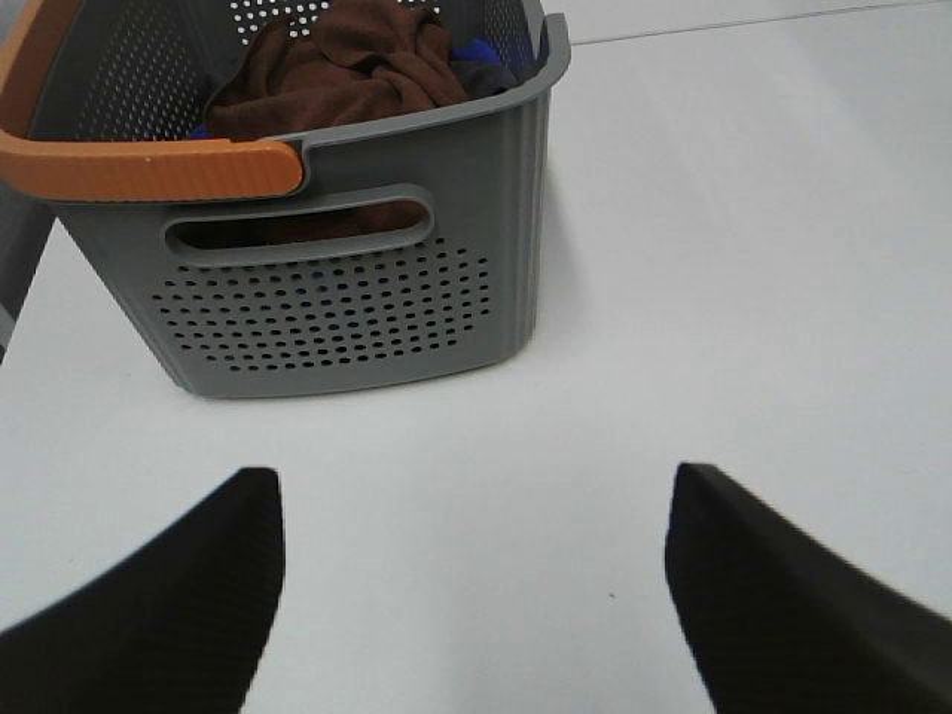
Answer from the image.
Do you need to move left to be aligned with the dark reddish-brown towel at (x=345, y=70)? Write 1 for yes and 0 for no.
1
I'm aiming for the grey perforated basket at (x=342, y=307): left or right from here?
left
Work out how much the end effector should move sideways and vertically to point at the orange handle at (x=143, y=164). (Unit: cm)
13.0 centimeters to the left, then 2.7 centimeters up
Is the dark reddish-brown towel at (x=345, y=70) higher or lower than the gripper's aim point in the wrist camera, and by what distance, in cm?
5.6 centimeters up
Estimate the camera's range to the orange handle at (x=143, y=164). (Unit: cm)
about 29.8 centimeters
